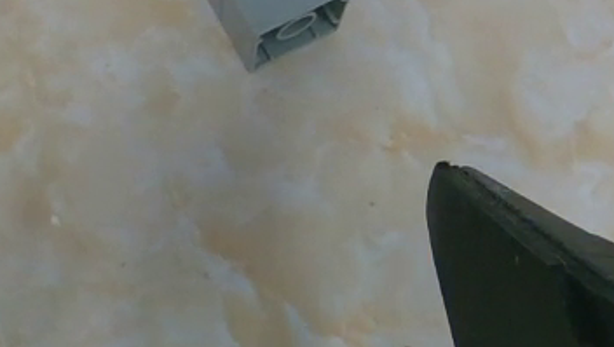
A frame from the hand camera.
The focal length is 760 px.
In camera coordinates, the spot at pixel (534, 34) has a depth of 244 mm.
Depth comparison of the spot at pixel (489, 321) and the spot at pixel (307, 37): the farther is the spot at pixel (307, 37).
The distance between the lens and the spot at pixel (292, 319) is 218 mm.
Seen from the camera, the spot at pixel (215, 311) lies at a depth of 216 mm.
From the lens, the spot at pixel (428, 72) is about 238 mm away.
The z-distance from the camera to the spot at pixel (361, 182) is 228 mm.
